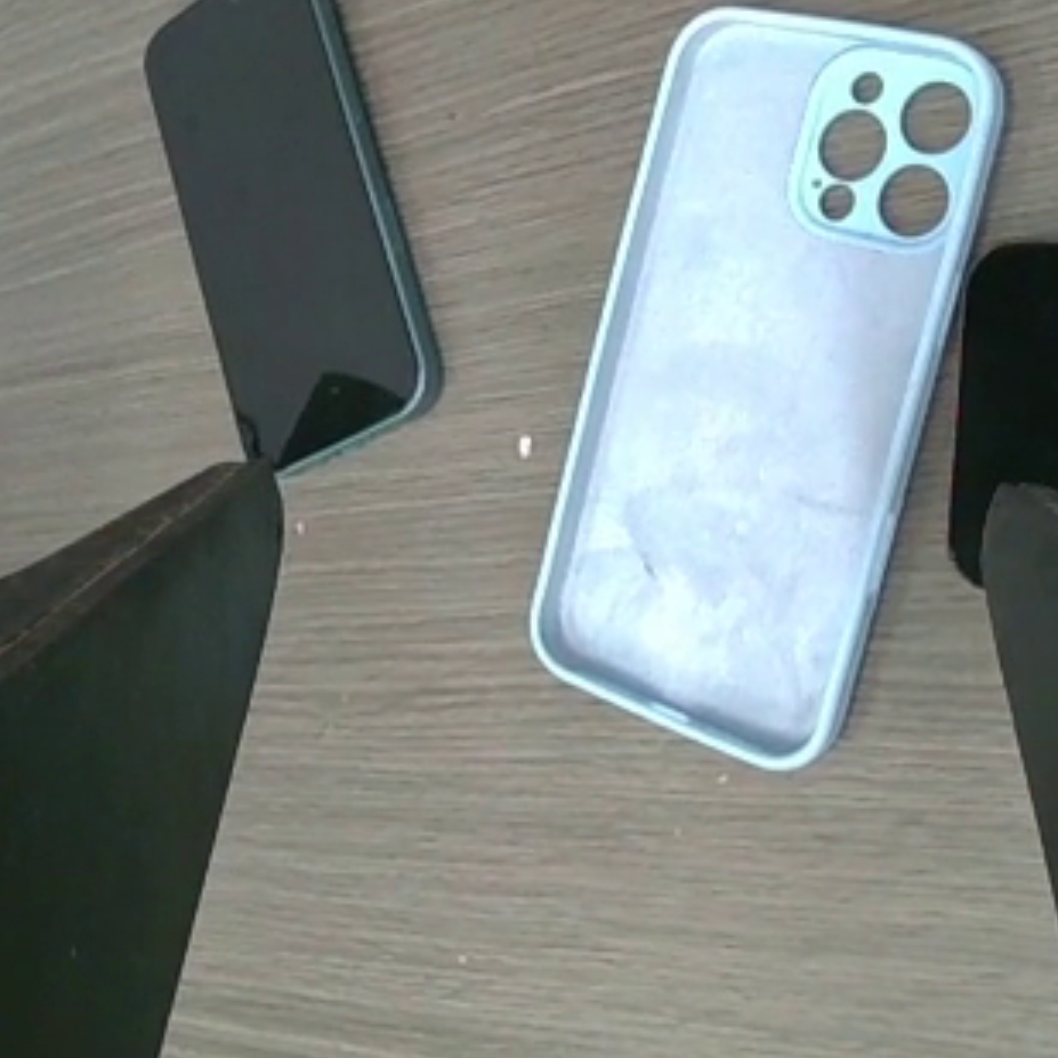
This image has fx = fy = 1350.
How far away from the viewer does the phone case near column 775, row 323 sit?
31.2 centimeters.

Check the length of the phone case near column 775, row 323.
16.8 centimeters.

